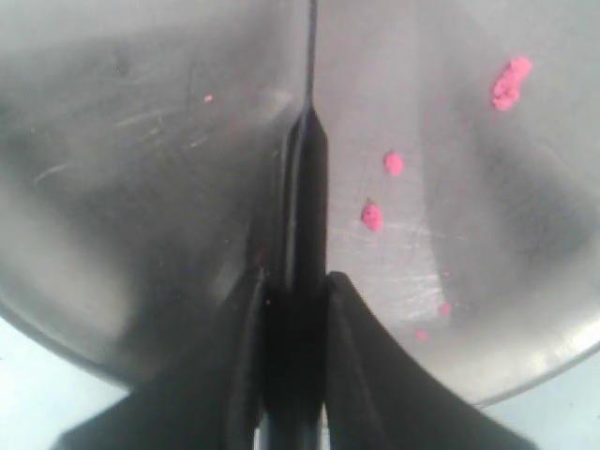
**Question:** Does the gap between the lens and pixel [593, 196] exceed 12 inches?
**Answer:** Nope.

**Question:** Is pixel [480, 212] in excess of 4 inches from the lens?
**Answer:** Yep.

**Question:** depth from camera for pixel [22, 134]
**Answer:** About 4 inches.

